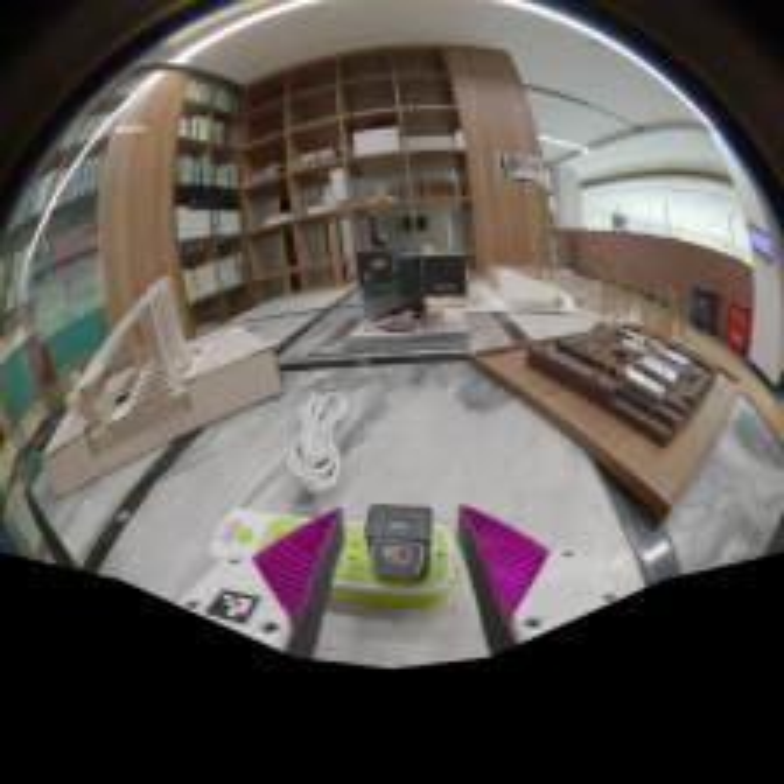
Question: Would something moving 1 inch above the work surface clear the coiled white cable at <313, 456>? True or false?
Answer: False.

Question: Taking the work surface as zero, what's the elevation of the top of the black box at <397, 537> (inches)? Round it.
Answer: About 3 inches.

